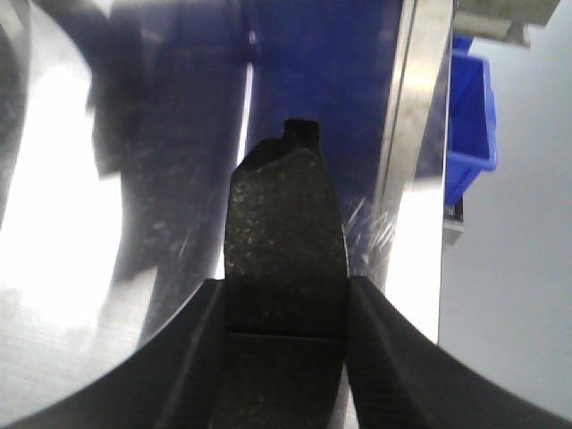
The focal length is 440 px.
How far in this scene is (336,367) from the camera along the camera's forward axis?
4.57 inches

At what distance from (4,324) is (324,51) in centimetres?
37.0

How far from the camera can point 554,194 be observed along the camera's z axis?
1.228 meters

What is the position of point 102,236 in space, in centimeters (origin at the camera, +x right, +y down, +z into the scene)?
(-13.4, 2.8, 32.3)

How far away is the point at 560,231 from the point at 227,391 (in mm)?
1283

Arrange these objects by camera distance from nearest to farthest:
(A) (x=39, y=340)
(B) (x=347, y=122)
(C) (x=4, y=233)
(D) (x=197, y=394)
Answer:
1. (D) (x=197, y=394)
2. (A) (x=39, y=340)
3. (C) (x=4, y=233)
4. (B) (x=347, y=122)

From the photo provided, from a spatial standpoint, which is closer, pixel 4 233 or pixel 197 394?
pixel 197 394

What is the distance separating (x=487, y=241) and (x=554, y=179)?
322 mm

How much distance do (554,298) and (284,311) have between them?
116.1 centimetres

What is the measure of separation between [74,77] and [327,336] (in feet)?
1.419

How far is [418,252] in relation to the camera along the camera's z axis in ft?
1.029

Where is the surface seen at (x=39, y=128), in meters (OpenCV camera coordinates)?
(-0.223, -0.064, 0.402)

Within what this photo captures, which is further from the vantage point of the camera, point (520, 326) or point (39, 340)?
point (520, 326)

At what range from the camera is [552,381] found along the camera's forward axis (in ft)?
3.155

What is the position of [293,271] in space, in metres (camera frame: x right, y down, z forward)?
(0.002, 0.020, 0.120)

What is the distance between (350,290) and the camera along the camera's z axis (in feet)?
0.370

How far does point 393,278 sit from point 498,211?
1.001 metres

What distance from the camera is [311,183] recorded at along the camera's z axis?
12.4 centimetres

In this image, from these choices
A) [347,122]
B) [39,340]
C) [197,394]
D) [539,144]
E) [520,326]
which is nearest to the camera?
[197,394]

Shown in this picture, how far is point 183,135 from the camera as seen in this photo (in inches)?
15.46

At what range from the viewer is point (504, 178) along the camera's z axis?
123.7cm

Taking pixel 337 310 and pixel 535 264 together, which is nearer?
pixel 337 310

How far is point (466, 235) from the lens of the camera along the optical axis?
114.9 cm
